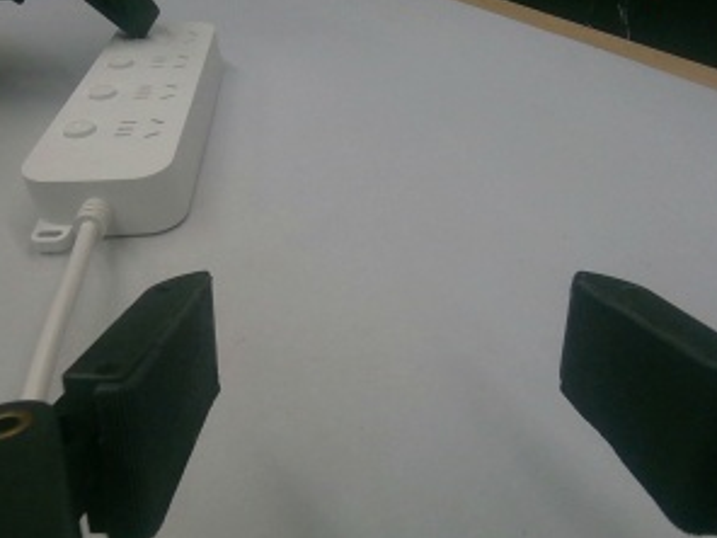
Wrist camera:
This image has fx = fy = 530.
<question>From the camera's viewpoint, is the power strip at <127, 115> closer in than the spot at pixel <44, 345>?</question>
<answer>No</answer>
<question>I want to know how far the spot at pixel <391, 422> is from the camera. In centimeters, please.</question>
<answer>17.4 cm</answer>
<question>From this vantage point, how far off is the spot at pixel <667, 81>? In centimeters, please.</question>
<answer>39.4 cm</answer>
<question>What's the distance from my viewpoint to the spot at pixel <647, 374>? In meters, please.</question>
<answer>0.085 m</answer>
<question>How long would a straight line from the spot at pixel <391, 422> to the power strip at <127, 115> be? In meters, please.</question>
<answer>0.200 m</answer>
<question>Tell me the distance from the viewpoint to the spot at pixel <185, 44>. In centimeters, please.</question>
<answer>33.0 cm</answer>
